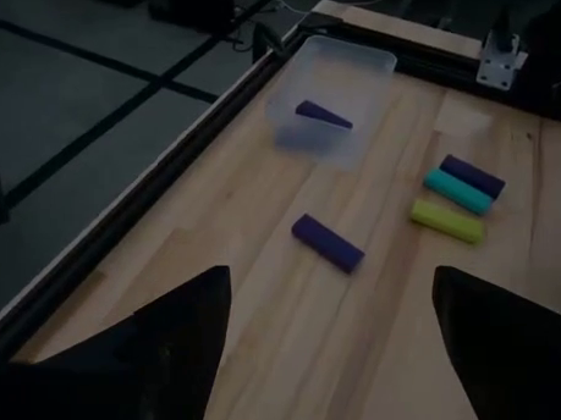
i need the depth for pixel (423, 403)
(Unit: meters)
0.310 meters

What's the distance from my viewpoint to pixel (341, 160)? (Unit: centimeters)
48.7 centimeters

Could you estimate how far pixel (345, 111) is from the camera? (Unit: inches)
21.0 inches

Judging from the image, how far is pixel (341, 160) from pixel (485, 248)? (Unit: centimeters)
19.2 centimeters

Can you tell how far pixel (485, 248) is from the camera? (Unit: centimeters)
41.1 centimeters

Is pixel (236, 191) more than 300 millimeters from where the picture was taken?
yes

